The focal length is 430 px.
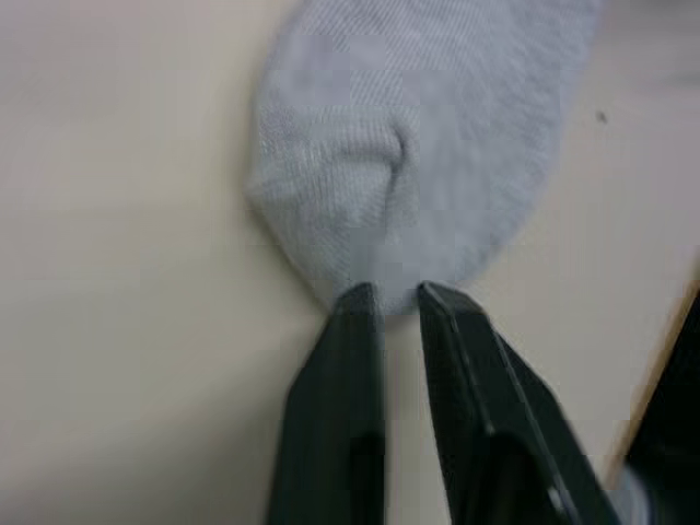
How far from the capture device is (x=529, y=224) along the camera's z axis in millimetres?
112

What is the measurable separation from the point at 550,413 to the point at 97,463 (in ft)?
0.256

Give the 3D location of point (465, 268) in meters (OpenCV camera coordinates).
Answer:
(0.028, 0.002, 0.104)

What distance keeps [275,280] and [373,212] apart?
0.085 feet

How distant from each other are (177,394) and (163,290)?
0.81 inches

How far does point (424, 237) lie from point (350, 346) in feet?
0.134

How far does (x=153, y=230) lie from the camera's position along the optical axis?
0.288ft

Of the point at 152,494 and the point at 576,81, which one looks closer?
the point at 152,494

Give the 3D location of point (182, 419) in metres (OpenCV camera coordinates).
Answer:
(-0.032, 0.031, 0.083)

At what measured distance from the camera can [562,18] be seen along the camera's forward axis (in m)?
0.123

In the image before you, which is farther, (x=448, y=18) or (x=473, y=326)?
(x=448, y=18)

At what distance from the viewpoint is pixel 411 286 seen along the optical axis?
98mm

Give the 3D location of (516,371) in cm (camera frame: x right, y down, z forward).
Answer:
(2.6, 1.7, 6.7)

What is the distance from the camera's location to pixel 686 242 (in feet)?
0.434

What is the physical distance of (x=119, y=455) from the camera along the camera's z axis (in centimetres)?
7.9

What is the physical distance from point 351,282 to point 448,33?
0.219 feet

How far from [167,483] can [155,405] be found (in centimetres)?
1.5

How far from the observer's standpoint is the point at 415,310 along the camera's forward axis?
99 mm

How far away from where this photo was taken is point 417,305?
0.098m

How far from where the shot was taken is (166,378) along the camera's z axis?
8.4cm

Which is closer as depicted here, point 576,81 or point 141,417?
point 141,417
